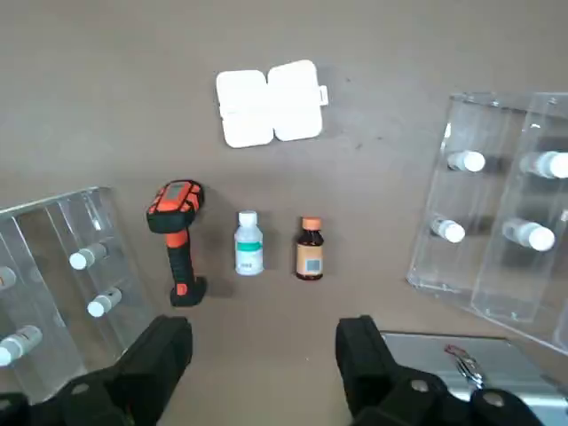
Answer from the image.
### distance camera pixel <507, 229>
About 48.3 cm

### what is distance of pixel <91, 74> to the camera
About 54.1 cm

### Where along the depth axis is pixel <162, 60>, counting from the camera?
About 53.2 cm

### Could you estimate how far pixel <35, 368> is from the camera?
About 55.4 cm

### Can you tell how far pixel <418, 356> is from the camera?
About 53.3 cm

